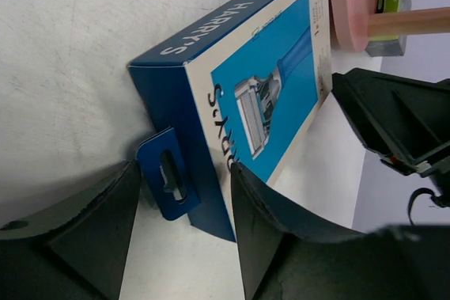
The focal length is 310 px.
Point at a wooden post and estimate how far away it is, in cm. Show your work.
Location: (428, 20)
Edges: (408, 11), (410, 34)
Apparent span = sqrt((410 - 408)^2 + (34 - 11)^2) = 23 px
True span ≈ 2.9 cm
Depth = focal length * true span / apparent span = 310 * 2.9 / 23 = 39.1 cm
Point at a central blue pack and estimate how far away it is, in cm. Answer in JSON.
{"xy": [232, 89], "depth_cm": 15.3}
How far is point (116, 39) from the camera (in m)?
0.133
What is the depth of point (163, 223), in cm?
17.3
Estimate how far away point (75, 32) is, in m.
0.117
